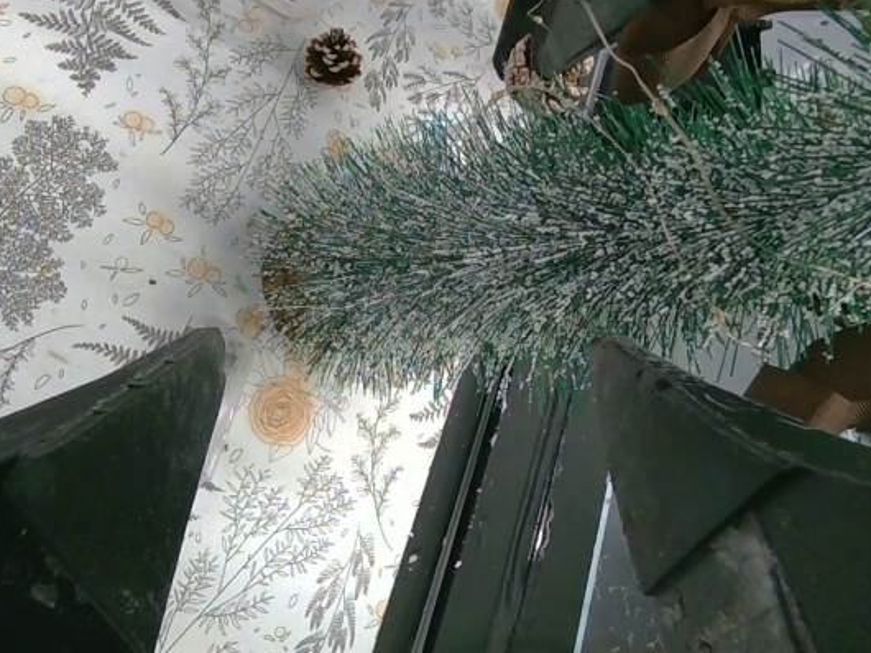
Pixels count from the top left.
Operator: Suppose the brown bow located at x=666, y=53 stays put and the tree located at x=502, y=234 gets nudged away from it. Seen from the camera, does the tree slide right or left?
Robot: left
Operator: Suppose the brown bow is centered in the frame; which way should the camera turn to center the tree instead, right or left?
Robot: left
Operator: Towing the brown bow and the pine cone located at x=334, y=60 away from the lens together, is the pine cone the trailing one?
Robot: no
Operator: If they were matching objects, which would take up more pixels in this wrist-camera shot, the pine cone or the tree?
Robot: the tree
